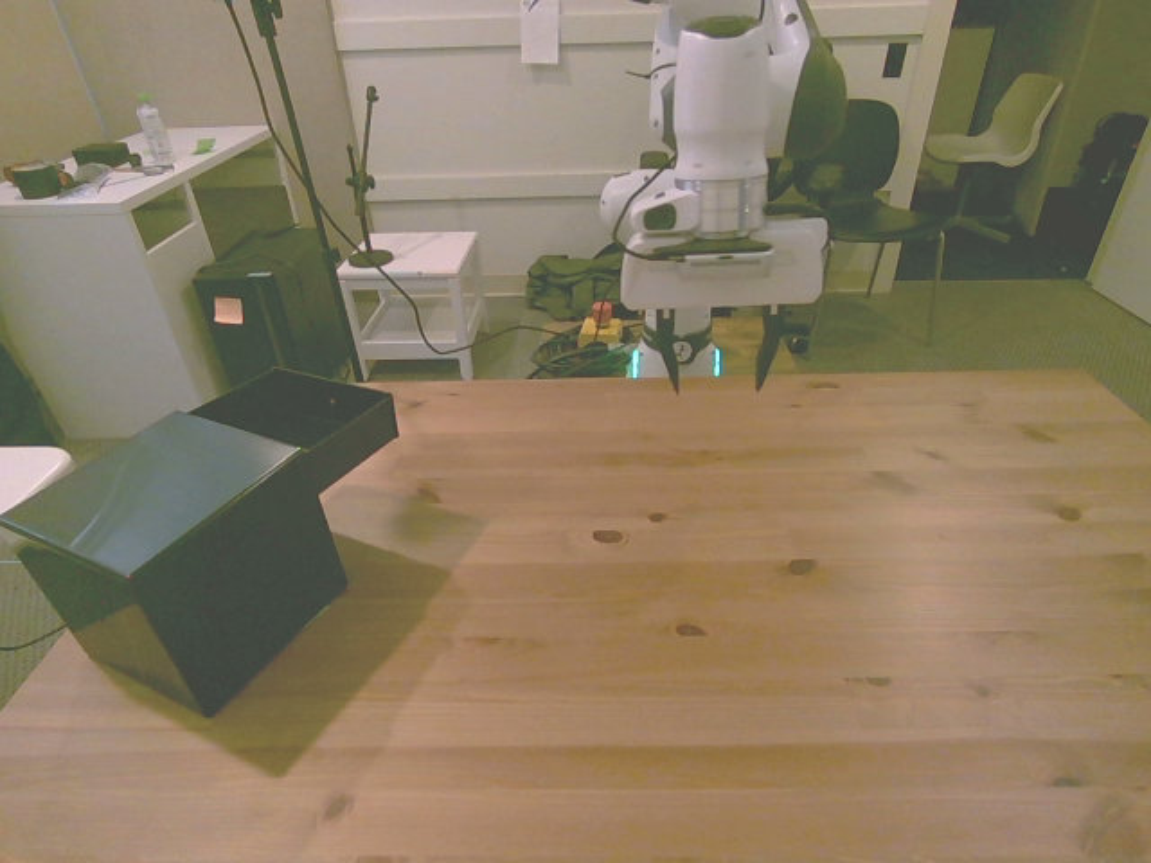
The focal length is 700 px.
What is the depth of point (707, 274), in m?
0.69
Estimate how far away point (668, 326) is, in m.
0.72
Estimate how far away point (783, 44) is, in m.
0.72
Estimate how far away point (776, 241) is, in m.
0.67
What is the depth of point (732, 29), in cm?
58.0
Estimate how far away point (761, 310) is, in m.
0.70
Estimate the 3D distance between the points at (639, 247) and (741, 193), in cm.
10.6
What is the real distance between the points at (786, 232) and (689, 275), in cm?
9.8
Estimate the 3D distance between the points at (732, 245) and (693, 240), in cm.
3.9
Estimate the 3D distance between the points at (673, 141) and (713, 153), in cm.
7.3
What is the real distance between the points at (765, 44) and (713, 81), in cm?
5.5
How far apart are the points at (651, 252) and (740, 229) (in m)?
0.09
